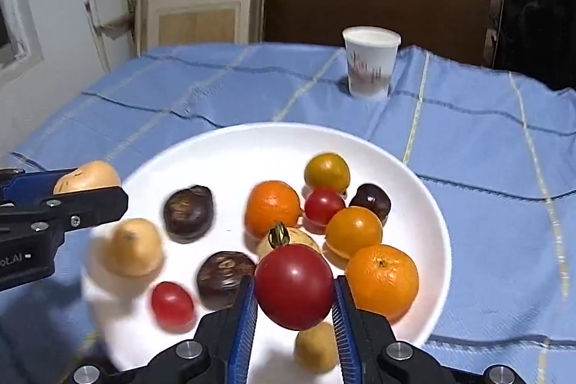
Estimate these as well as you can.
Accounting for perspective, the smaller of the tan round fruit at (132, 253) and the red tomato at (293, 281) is the red tomato.
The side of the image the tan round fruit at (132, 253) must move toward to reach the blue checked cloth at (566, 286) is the right.
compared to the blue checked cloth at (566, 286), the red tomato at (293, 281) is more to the left in this shot.
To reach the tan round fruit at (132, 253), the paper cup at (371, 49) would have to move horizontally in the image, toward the left.
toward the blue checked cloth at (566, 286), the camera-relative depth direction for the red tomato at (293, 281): farther
